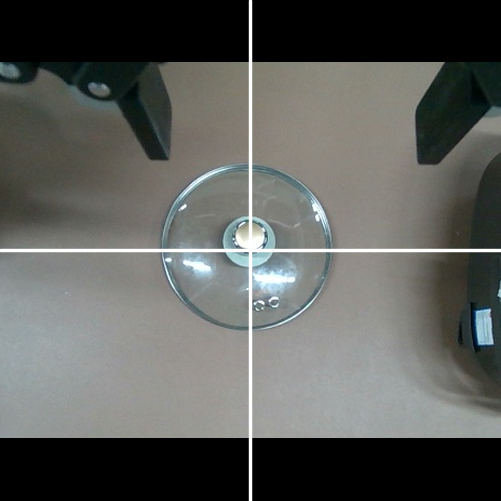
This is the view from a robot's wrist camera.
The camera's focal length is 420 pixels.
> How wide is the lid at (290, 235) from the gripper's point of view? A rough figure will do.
0.24 meters
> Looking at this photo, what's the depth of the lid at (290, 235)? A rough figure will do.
0.60 meters
